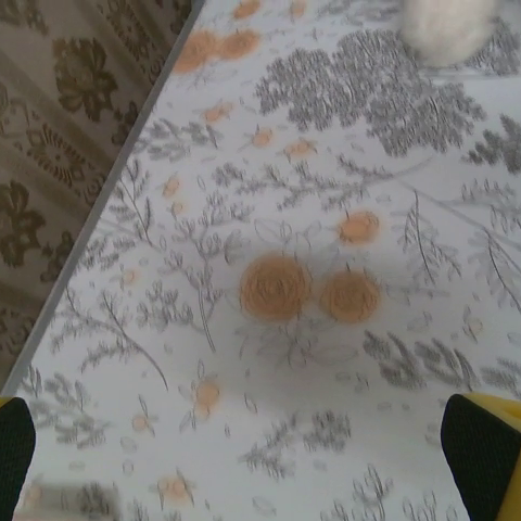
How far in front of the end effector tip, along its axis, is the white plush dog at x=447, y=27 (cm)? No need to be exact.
19 cm

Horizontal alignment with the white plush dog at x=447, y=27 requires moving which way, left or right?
right

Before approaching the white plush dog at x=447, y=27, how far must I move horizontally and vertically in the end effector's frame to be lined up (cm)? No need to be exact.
12 cm to the right, 9 cm up

